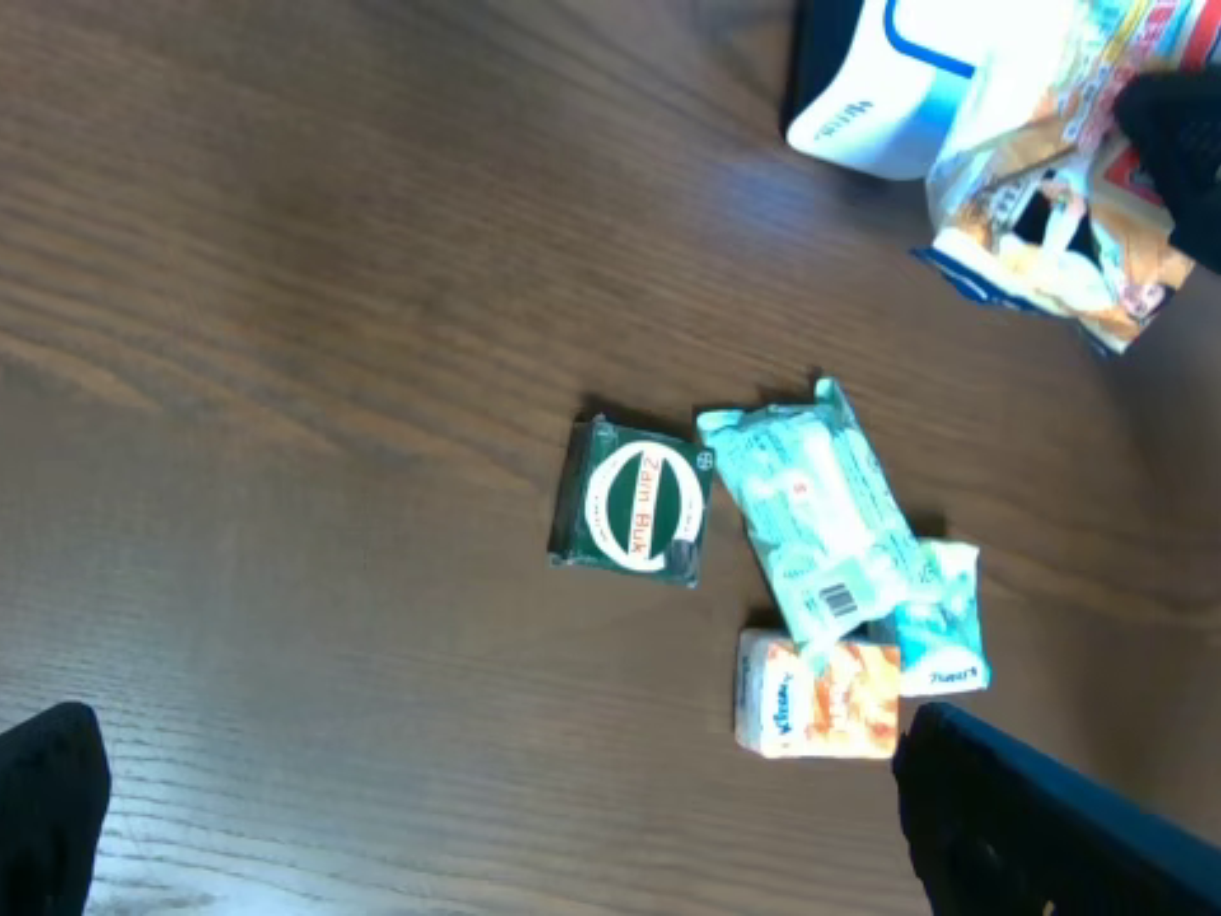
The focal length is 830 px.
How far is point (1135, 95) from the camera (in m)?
0.30
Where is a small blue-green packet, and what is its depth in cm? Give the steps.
Location: (848, 563)
Opposite edges: (764, 410), (871, 618)
Span in pixels = sqrt((871 - 764)**2 + (618 - 410)**2) = 234 px
True span ~ 10.5 cm
Depth = focal length * true span / span in pixels = 830 * 10.5 / 234 = 37.2 cm
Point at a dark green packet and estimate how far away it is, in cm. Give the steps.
Location: (632, 499)
Opposite edges: (561, 487), (704, 512)
Span in pixels = sqrt((704 - 561)**2 + (512 - 487)**2) = 145 px
True span ~ 6.4 cm
Depth = focal length * true span / span in pixels = 830 * 6.4 / 145 = 36.6 cm
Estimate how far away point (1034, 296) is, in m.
0.34
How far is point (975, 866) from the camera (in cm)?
7.6
